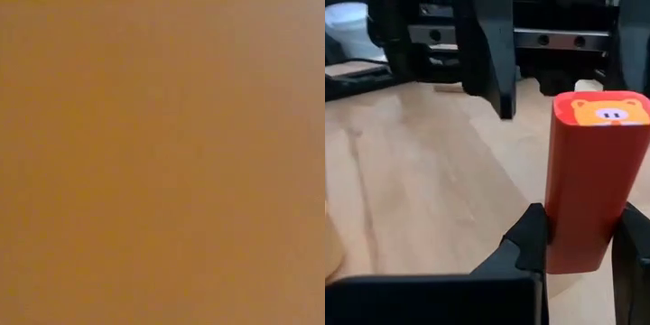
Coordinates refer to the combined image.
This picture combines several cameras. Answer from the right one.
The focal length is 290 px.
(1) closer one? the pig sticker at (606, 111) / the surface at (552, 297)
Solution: The pig sticker at (606, 111)
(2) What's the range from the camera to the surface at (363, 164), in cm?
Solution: Roughly 48.8 cm
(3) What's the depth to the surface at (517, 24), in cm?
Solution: Roughly 15.7 cm
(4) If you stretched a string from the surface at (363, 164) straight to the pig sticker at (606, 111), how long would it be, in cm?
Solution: Roughly 47.4 cm
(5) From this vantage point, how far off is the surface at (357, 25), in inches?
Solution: Roughly 76.5 in
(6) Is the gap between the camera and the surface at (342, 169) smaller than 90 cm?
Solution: Yes
